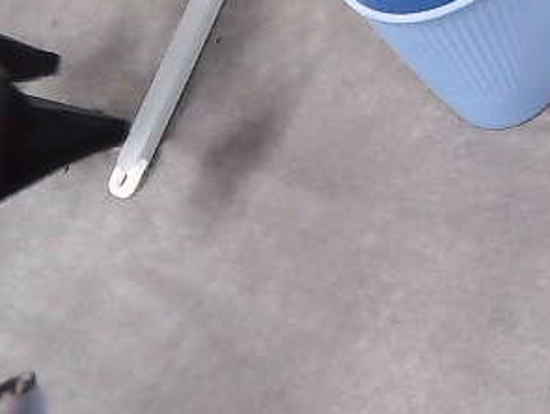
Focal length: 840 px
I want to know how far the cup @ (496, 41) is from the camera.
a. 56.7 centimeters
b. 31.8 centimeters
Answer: b. 31.8 centimeters
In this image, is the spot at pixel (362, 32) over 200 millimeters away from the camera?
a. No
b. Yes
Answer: b. Yes
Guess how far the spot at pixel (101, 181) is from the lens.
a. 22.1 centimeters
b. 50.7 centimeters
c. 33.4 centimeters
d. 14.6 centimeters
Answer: b. 50.7 centimeters
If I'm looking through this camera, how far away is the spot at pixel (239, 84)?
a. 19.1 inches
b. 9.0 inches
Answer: a. 19.1 inches
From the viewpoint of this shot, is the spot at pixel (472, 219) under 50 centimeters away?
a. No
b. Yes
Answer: b. Yes
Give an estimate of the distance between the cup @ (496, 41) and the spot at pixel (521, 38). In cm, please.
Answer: 1.3 centimeters
